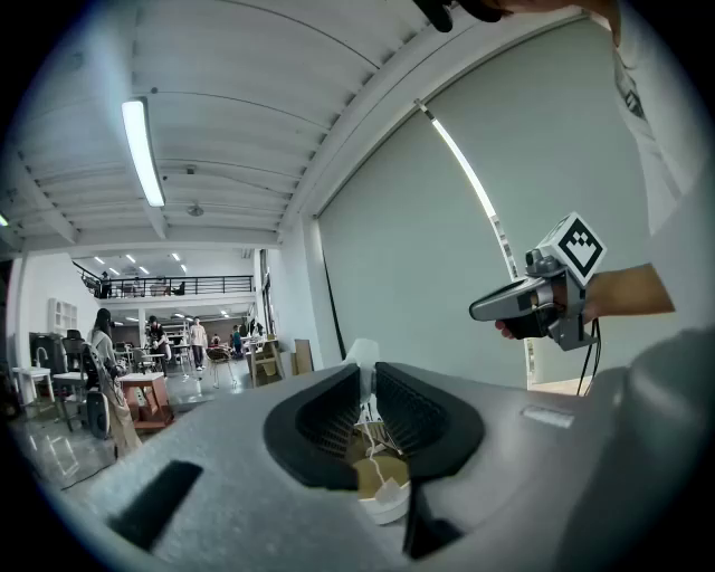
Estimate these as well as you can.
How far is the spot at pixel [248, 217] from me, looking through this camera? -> 7.2 ft
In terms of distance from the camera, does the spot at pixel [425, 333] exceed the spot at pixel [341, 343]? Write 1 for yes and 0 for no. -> 0
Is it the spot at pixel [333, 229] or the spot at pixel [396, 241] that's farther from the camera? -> the spot at pixel [333, 229]
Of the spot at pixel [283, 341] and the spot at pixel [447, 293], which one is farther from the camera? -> the spot at pixel [283, 341]
